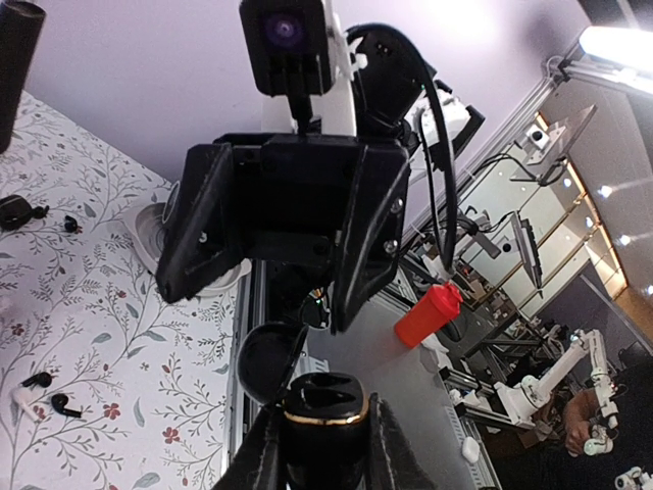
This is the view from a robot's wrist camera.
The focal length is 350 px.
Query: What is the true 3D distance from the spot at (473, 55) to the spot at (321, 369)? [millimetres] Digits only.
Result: 667
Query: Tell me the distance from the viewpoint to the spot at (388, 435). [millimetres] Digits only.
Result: 70
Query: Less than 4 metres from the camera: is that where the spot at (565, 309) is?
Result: Yes.
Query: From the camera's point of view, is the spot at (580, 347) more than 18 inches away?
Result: Yes.
